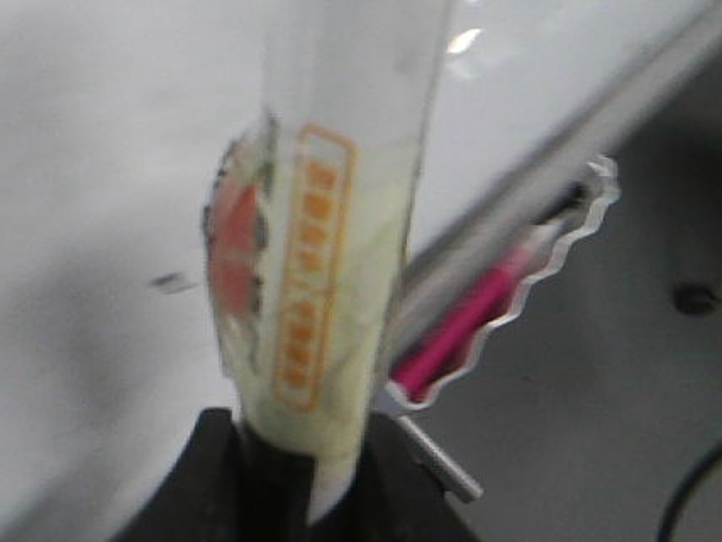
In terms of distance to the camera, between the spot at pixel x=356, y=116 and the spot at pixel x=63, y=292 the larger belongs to the spot at pixel x=63, y=292.
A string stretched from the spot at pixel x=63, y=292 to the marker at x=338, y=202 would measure 86 mm.
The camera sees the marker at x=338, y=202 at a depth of 71 mm.
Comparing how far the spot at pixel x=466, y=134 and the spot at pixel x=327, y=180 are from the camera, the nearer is the spot at pixel x=327, y=180.
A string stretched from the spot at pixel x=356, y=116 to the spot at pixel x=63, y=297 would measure 92 mm.
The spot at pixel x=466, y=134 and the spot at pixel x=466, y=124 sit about 3 mm from each other.
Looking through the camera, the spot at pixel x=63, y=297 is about 142 mm away.
